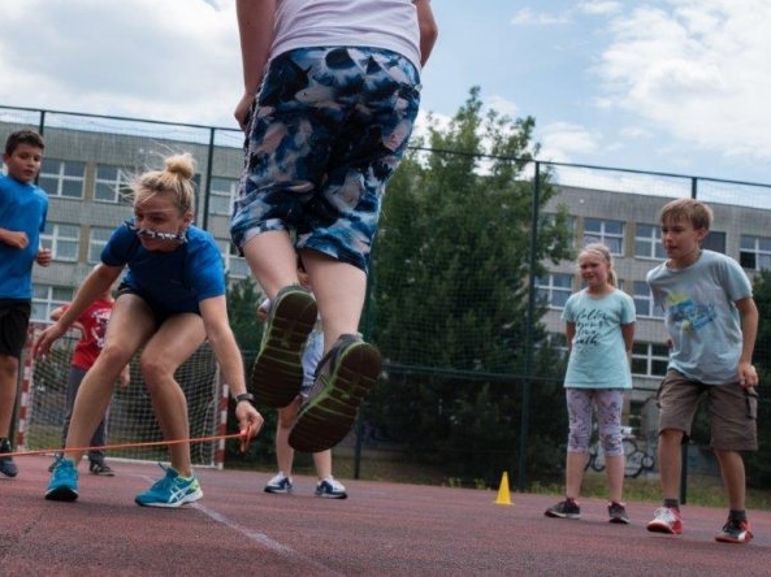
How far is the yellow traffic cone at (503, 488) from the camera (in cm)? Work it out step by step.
Edge pixels: (507, 471), (501, 505)
True span ≈ 27.3 cm
Span in pixels = sqrt((507 - 501)^2 + (505 - 471)^2) = 35 px
Focal length ≈ 1210 px
Depth = focal length * true span / span in pixels = 1210 * 27.3 / 35 = 943.8 cm
